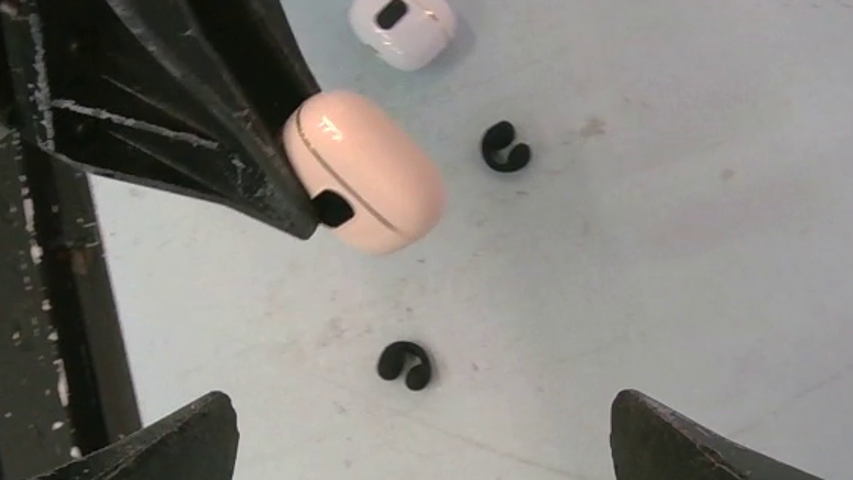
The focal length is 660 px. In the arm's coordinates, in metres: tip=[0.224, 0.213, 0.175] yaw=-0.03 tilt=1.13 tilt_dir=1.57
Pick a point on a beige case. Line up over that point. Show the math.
Beige case: at (357, 157)
Going straight down, the gripper lands at: (450, 450)
Offset right in the image ≈ -0.019 m
Offset up in the image ≈ 0.073 m
Image right, in the arm's axes = (cos(yaw), sin(yaw)) = (cos(-0.03), sin(-0.03)) = (1.000, -0.030)
Image up, in the arm's axes = (-sin(yaw), cos(yaw)) = (0.030, 1.000)
Move = offset right * image right + offset up * image up = -0.019 * (1.000, -0.030) + 0.073 * (0.030, 1.000) = (-0.017, 0.074) m
New position = tip + move = (0.224, 0.213) + (-0.017, 0.074) = (0.207, 0.287) m
Distance to move = sqrt((-0.017)^2 + 0.074^2) = 0.076 m
Lined up already (within 0.02 m)? 0.076 >= 0.02, so no
